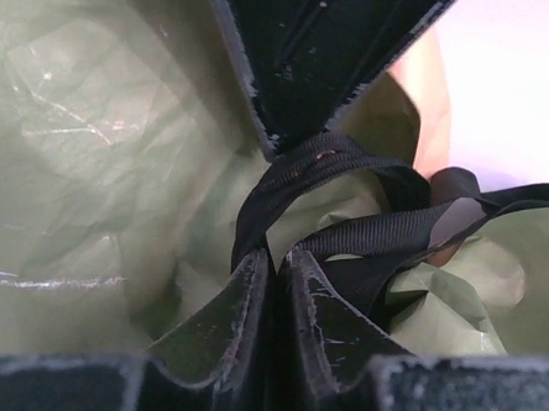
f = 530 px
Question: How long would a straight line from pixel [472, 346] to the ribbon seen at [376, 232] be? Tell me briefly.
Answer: Roughly 4.0 centimetres.

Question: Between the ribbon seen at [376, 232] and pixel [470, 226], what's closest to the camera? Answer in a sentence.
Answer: The nearer one is the ribbon seen at [376, 232].

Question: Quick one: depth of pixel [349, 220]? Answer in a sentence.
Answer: That's 15.4 centimetres.

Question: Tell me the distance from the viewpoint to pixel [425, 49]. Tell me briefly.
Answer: About 16.9 centimetres from the camera.

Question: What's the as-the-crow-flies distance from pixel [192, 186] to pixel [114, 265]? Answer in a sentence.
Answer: My estimate is 3.3 centimetres.

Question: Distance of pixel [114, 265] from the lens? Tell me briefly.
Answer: Close to 15.2 centimetres.

